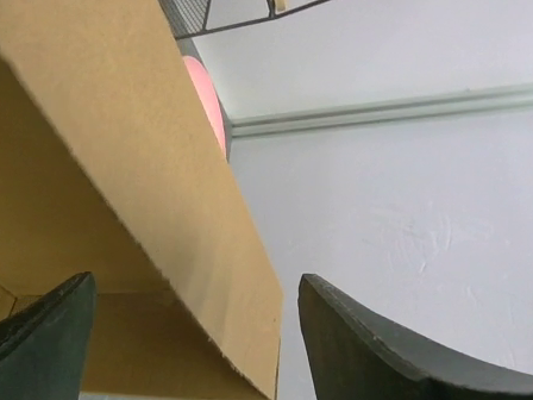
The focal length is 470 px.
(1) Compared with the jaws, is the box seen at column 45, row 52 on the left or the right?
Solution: Left.
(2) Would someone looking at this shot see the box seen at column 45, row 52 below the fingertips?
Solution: No.
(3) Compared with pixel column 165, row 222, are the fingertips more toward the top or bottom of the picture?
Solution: Bottom.
